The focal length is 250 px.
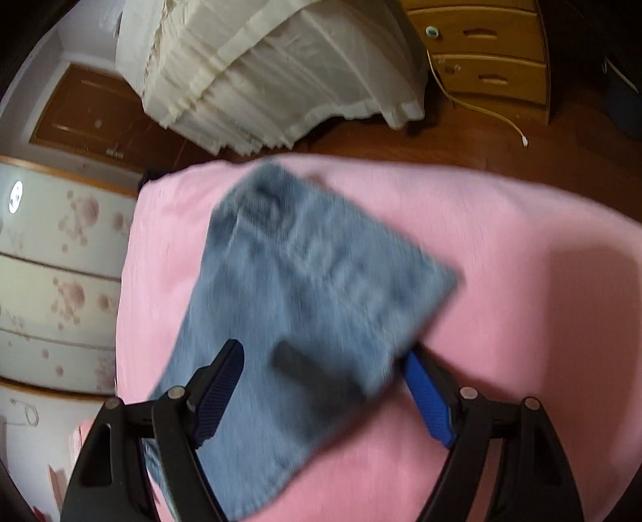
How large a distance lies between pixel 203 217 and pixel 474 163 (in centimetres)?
63.4

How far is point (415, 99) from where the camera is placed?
523 mm

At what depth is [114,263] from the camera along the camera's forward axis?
56.97 inches

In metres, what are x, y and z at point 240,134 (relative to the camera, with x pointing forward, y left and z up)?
(1.008, 0.393, 0.695)

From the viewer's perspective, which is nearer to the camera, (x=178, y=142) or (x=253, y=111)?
(x=253, y=111)

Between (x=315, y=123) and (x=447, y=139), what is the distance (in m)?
0.492

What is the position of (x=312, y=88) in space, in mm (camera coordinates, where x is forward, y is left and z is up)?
(620, 29, 603)

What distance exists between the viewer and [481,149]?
488mm

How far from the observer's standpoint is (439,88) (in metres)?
0.571

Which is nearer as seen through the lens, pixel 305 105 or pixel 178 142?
pixel 305 105

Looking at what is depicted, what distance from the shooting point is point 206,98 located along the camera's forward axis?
0.737m

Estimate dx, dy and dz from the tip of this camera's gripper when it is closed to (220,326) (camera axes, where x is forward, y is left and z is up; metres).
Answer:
(0.034, 0.073, 0.001)

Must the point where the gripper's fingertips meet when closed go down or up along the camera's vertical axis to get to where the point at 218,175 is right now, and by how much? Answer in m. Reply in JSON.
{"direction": "up", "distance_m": 0.157}

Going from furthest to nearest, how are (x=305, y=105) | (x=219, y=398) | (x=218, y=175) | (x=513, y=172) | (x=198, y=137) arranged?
(x=198, y=137) > (x=305, y=105) > (x=513, y=172) > (x=218, y=175) > (x=219, y=398)

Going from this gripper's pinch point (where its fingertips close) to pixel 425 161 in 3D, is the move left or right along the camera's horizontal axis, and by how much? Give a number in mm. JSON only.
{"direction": "right", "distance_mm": 294}

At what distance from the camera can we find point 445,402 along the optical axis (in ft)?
0.210

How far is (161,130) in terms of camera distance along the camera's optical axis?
1653mm

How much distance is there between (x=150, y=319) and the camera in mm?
360

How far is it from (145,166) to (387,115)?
7.256 ft

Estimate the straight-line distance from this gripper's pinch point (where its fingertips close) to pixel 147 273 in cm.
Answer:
48.2

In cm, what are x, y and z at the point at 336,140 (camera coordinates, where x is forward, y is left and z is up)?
(82.3, -5.8, 51.3)

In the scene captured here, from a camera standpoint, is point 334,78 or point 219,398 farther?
point 334,78

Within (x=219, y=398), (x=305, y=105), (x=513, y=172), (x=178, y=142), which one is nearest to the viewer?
(x=219, y=398)

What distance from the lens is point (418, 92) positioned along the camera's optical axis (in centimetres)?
52.6

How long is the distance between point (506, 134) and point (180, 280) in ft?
2.610

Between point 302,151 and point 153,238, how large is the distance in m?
0.737

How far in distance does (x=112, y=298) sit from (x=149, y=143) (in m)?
1.437
